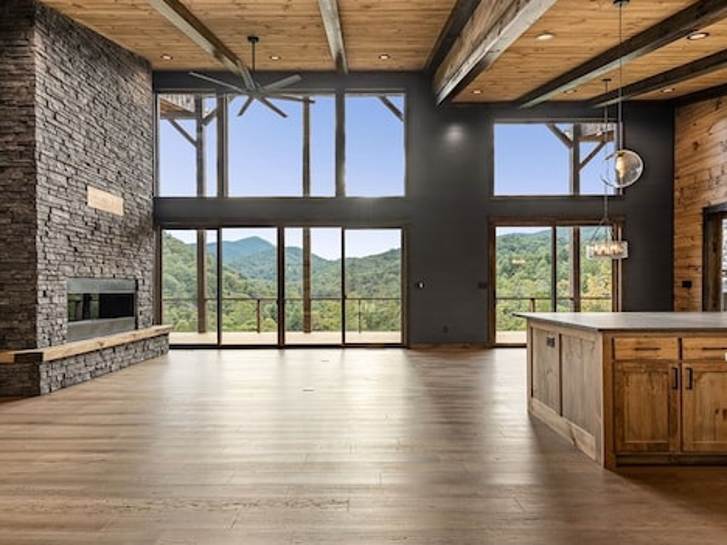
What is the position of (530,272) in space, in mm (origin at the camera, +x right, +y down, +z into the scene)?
(3013, 4, 9873)

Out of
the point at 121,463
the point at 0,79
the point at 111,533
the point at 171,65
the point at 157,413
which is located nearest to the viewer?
the point at 111,533

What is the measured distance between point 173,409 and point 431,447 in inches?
97.9

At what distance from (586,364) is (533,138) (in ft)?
22.0

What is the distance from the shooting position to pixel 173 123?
9.44 metres

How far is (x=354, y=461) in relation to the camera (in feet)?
11.4

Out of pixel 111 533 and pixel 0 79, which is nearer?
pixel 111 533

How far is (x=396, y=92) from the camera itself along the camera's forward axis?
9.19 m

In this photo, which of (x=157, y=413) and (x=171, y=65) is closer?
(x=157, y=413)

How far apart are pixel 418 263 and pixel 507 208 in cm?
180

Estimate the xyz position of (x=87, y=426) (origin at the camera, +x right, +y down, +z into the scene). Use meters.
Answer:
(-2.22, 1.24, 4.35)

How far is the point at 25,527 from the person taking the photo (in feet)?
8.40

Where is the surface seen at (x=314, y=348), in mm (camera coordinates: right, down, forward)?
(-830, 1290, 9189)

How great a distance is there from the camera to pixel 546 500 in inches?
113

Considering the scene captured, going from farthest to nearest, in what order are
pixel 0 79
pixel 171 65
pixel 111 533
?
pixel 171 65, pixel 0 79, pixel 111 533

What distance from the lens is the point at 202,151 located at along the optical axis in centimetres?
944

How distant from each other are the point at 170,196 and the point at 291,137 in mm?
2304

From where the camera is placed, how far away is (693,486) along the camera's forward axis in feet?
10.2

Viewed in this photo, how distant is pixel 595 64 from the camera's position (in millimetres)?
7110

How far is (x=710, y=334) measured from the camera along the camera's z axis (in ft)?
11.2

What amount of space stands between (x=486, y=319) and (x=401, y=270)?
5.43ft

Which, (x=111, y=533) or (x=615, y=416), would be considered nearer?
(x=111, y=533)

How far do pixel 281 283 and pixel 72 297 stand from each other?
3.56 m
